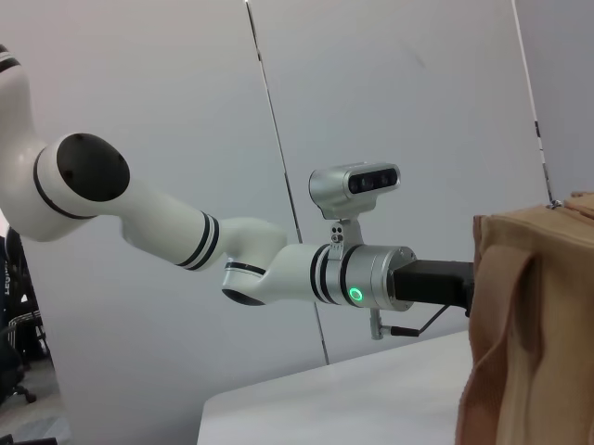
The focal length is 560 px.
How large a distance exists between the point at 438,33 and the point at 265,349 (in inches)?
21.38

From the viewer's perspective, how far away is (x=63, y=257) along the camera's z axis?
0.812 meters

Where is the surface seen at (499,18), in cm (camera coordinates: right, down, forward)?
(29.7, -31.1, 85.8)

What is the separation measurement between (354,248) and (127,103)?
44.9 centimetres

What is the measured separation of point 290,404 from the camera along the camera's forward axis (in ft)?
2.414

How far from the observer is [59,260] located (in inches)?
31.97

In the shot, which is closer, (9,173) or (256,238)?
(9,173)

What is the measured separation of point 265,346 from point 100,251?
0.920 ft

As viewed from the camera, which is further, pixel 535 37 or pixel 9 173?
pixel 535 37

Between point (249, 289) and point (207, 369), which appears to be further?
point (207, 369)

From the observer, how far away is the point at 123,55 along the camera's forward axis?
0.799 metres

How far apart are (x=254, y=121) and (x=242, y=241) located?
0.285 metres

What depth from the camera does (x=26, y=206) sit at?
0.492 metres

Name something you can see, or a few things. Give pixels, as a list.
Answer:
- bag [534,334]

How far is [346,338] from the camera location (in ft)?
2.858

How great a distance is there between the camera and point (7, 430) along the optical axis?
274.3 cm

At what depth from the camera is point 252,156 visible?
834 millimetres

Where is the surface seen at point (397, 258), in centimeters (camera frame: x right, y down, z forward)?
(8.4, 3.1, 50.3)
